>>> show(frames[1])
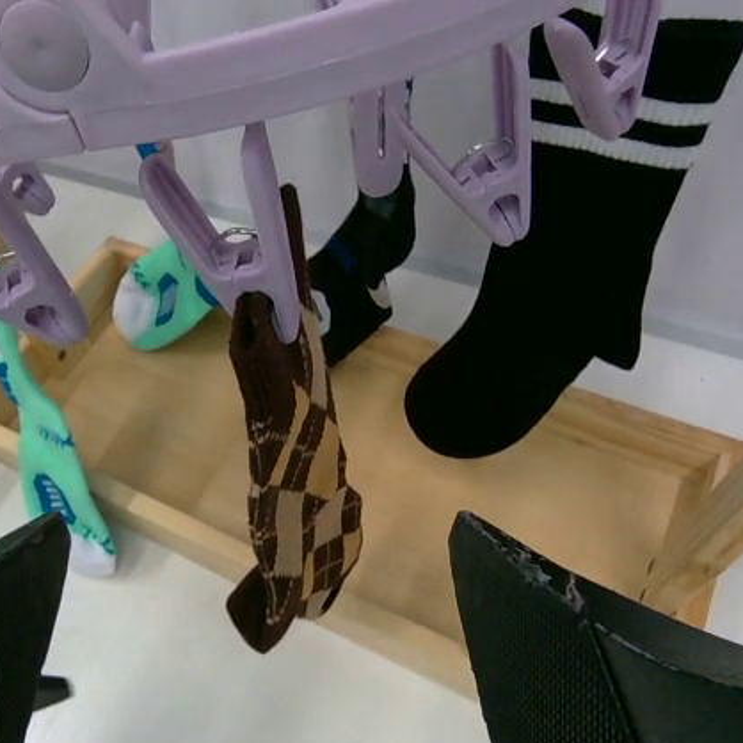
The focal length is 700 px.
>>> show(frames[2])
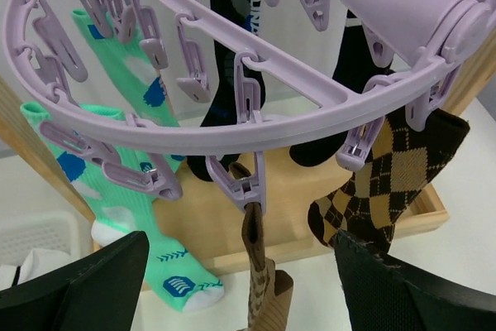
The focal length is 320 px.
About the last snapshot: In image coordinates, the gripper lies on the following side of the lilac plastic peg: right.
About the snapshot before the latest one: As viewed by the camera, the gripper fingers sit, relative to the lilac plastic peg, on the left.
